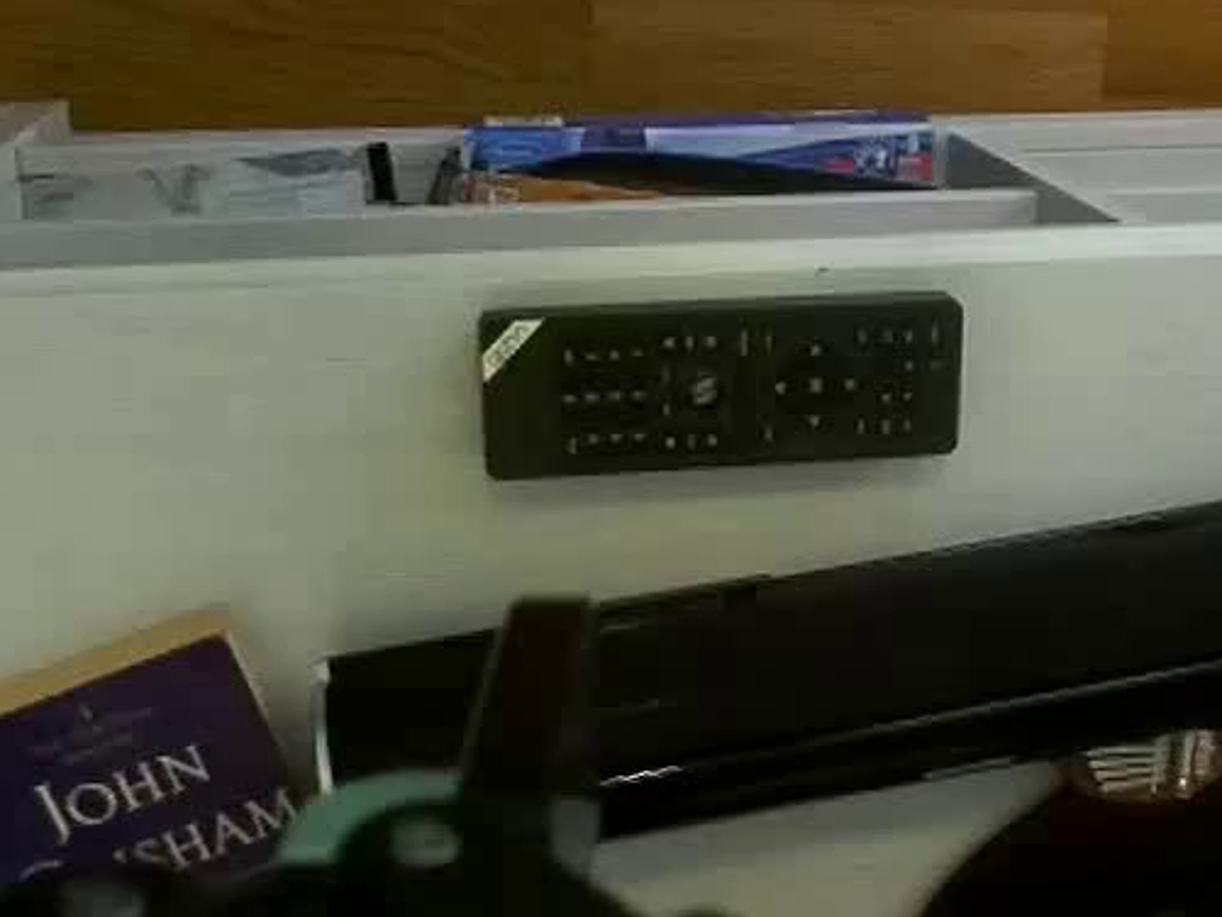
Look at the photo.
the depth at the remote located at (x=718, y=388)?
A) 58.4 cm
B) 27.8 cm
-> A
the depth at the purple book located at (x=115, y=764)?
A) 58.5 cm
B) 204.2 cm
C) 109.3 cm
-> A
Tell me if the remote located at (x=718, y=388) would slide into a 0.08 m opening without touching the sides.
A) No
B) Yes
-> B
